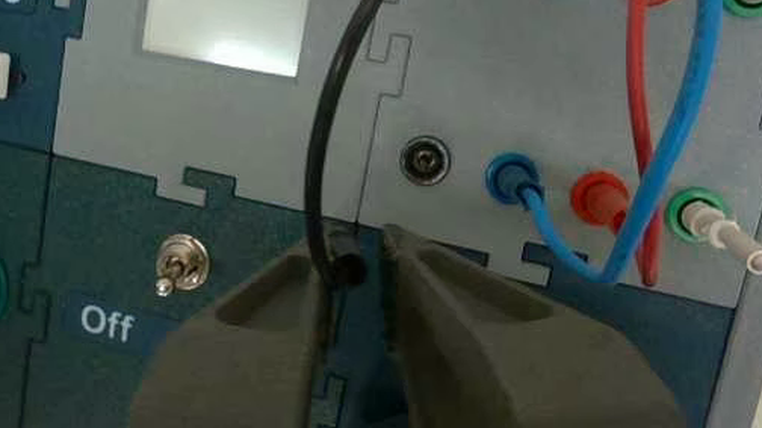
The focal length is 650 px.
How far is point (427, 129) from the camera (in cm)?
17.4
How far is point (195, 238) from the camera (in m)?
0.193
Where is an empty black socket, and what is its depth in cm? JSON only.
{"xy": [424, 162], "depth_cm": 17.4}
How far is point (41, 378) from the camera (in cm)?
21.0
